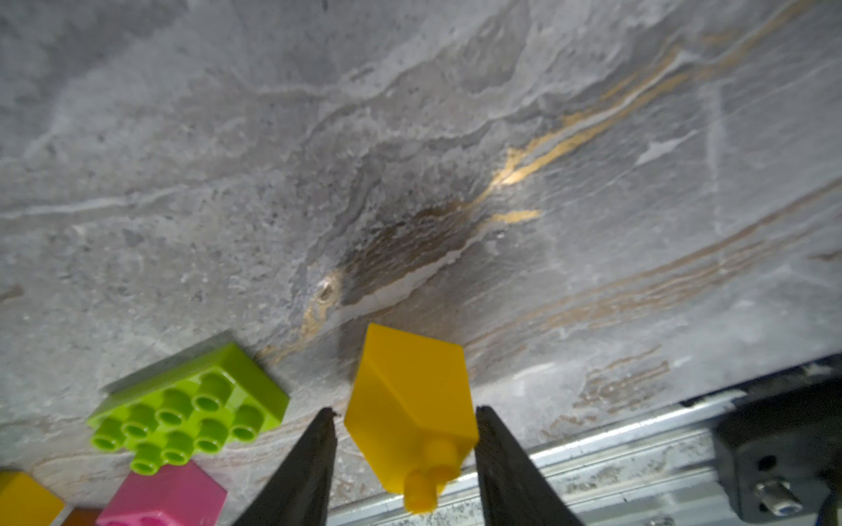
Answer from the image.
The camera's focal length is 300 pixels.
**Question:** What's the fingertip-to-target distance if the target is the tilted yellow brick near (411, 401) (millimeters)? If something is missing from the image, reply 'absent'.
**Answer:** 25

